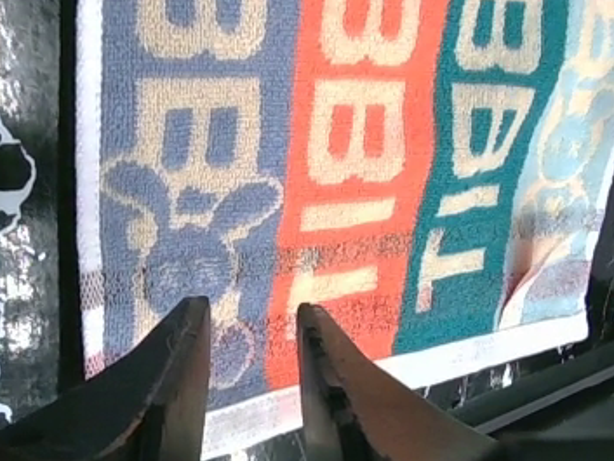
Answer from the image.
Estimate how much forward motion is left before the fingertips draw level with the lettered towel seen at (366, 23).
approximately 0.108 metres

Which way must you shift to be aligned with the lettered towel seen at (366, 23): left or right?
right

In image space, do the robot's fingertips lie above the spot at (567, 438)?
yes

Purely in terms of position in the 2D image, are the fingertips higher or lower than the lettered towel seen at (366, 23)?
lower

